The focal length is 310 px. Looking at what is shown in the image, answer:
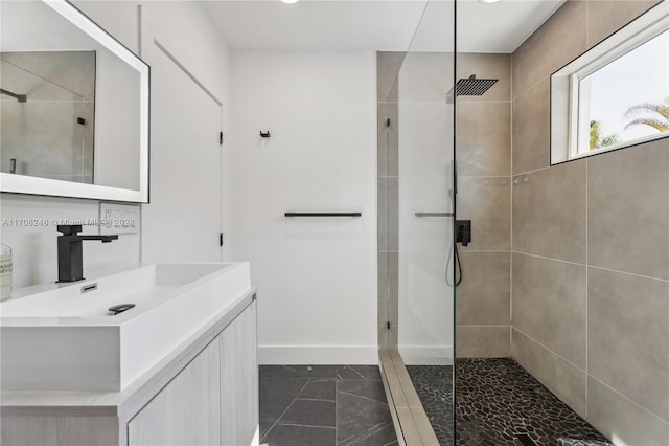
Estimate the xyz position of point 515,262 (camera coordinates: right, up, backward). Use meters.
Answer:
(1.39, -0.30, -2.36)

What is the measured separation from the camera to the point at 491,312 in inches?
94.7

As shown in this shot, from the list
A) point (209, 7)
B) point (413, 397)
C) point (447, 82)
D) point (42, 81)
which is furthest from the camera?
point (209, 7)

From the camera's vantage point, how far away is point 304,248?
246 cm

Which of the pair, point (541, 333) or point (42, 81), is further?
point (541, 333)

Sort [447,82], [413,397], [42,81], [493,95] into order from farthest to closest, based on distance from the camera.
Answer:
[493,95]
[413,397]
[447,82]
[42,81]

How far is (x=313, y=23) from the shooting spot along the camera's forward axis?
6.86ft

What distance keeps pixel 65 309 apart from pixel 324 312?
1.83 meters

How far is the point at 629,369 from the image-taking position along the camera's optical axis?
1.46 metres

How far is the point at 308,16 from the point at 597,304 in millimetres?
2412

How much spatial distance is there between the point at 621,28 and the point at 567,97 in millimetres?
523

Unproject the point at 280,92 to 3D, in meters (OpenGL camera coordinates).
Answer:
(-0.42, 1.03, -2.43)

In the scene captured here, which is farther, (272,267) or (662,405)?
(272,267)

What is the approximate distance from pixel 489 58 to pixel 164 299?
2.74 metres

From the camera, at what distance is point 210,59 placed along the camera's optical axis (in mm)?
2057

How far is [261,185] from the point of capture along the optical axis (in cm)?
245

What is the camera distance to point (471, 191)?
2412mm

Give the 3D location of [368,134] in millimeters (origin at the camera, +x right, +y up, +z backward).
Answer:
(269, 699, -2438)

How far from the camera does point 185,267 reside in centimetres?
125

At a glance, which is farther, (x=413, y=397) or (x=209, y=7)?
(x=209, y=7)

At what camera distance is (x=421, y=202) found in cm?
149

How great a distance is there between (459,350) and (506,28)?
2.34 meters

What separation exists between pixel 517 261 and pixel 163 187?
7.95 ft
